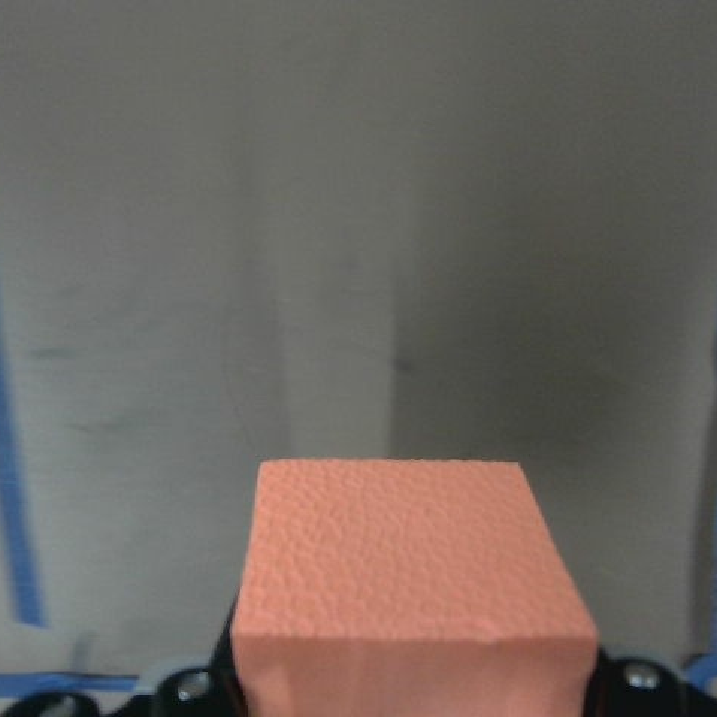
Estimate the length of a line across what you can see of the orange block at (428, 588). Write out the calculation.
Physical span ≈ 5.6 cm
Endpoints: (242, 588), (574, 588)
Span in pixels = 574 - 242 = 332 px
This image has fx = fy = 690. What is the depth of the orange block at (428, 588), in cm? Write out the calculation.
Distance = focal length × physical span / span in pixels = 690 × 5.6 / 332 = 11.6 cm
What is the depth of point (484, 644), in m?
0.109
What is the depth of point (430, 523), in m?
0.136
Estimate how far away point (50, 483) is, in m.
0.228
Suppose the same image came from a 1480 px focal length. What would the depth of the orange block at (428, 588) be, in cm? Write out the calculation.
Distance = focal length × physical span / span in pixels = 1480 × 5.6 / 332 = 25.0 cm
